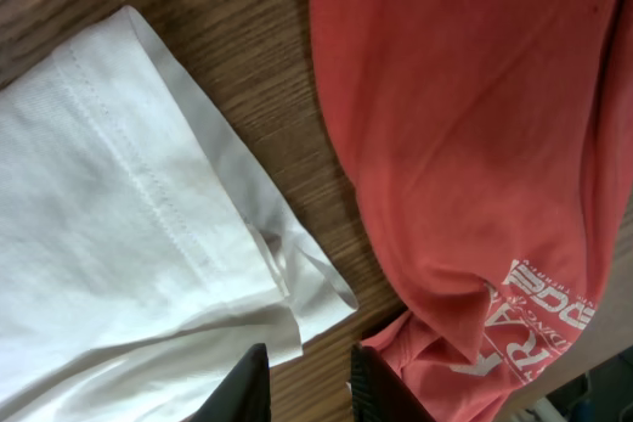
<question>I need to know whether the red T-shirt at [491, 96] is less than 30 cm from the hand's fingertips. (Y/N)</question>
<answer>Y</answer>
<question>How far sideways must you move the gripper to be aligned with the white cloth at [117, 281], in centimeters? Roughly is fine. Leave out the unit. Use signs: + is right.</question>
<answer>-7</answer>
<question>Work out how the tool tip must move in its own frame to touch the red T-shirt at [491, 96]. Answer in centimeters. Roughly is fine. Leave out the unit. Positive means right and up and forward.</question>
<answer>6, 5, 8</answer>
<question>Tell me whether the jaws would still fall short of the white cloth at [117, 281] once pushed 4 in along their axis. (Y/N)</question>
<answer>N</answer>
